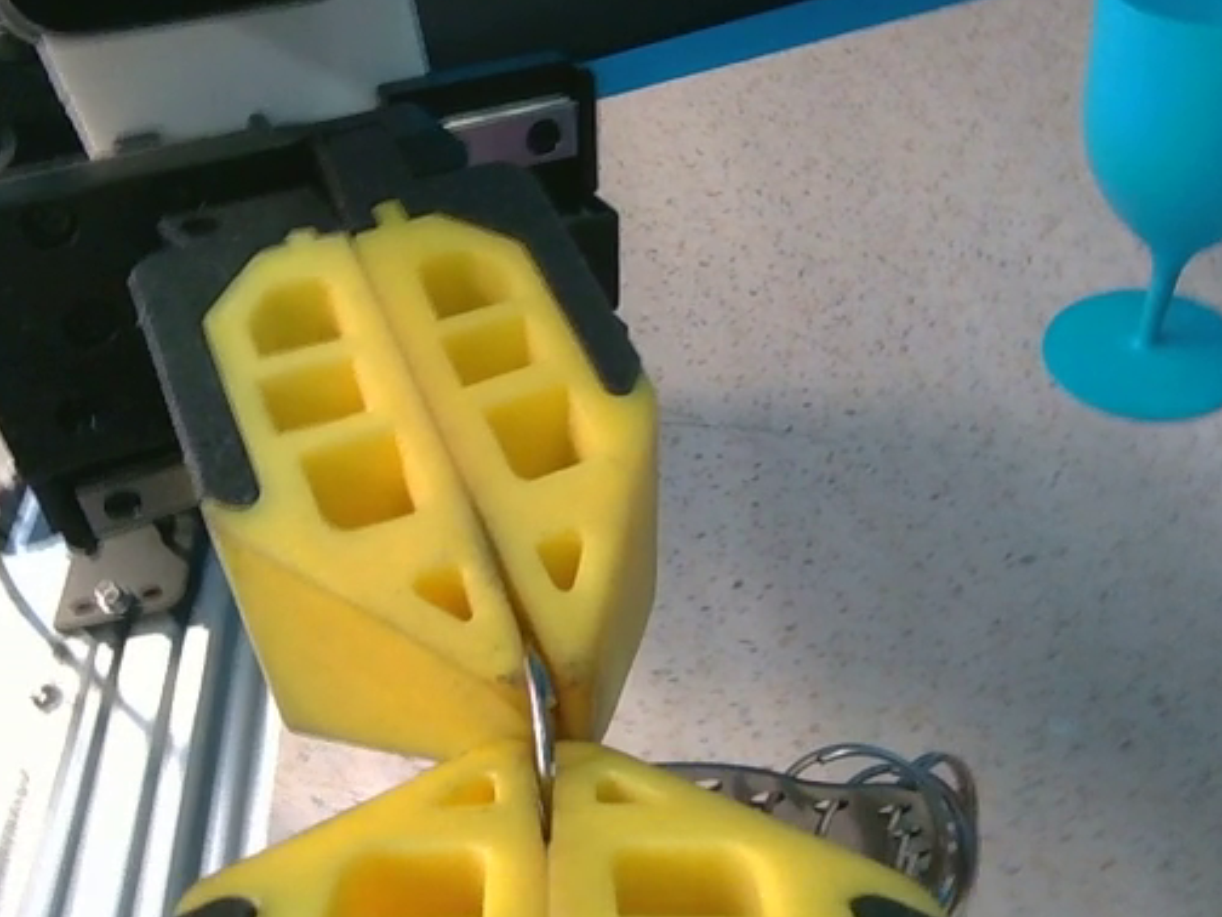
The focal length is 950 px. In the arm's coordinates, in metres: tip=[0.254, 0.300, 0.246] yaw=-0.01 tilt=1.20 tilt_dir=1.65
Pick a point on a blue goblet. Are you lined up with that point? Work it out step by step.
Blue goblet: at (1201, 117)
Where the gripper would land if it went straight down: (548, 794)
Error right in the image ≈ 0.176 m
Error up in the image ≈ 0.216 m
Image right, in the arm's axes = (cos(yaw), sin(yaw)) = (cos(-0.01), sin(-0.01)) = (1.000, -0.010)
Image up, in the arm's axes = (-sin(yaw), cos(yaw)) = (0.010, 1.000)
Move = error right * image right + error up * image up = 0.176 * (1.000, -0.010) + 0.216 * (0.010, 1.000) = (0.178, 0.214) m
New position = tip + move = (0.254, 0.300) + (0.178, 0.214) = (0.432, 0.514) m
Length of the move = sqrt(0.178^2 + 0.214^2) = 0.278 m
Lined up (within 0.02 m)? 0.278 >= 0.02, so no
